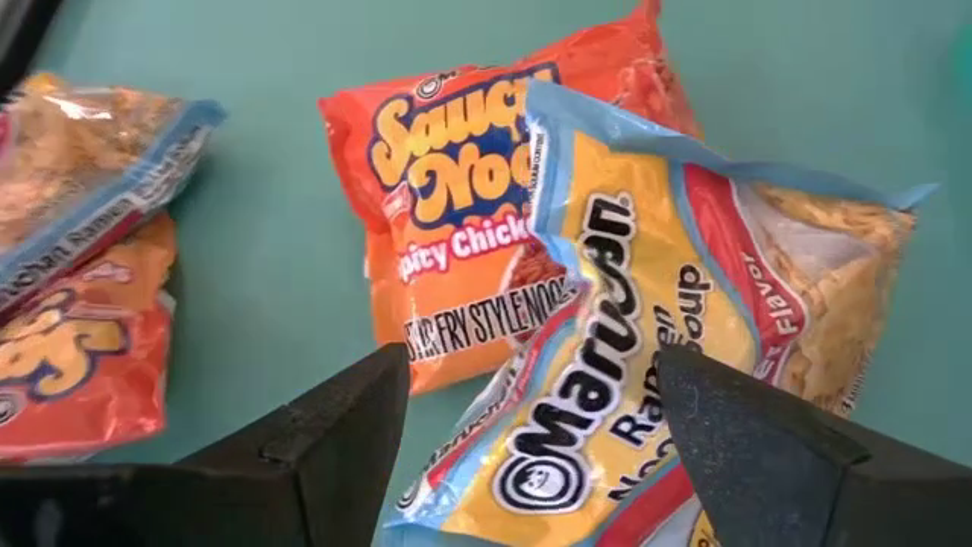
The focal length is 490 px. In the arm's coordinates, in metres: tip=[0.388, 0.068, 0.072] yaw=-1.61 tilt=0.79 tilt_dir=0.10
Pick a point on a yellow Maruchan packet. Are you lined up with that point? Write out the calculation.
Yellow Maruchan packet: pixel (638, 350)
Spot straight below the gripper: (538, 374)
Gap right in the picture: about 0.025 m
Gap up in the picture: about 0.004 m
Picture right, in the arm's axes = (cos(yaw), sin(yaw)) = (cos(-1.61), sin(-1.61)) = (-0.039, -0.999)
Picture up, in the arm's axes = (-sin(yaw), cos(yaw)) = (0.999, -0.039)
Move = gap right * picture right + gap up * picture up = 0.025 * (-0.039, -0.999) + 0.004 * (0.999, -0.039) = (0.003, -0.025) m
New position = tip + move = (0.388, 0.068) + (0.003, -0.025) = (0.391, 0.043) m
Distance to move = sqrt(0.003^2 + (-0.025)^2) = 0.025 m
Lined up (within 0.02 m)? 0.025 >= 0.02, so no
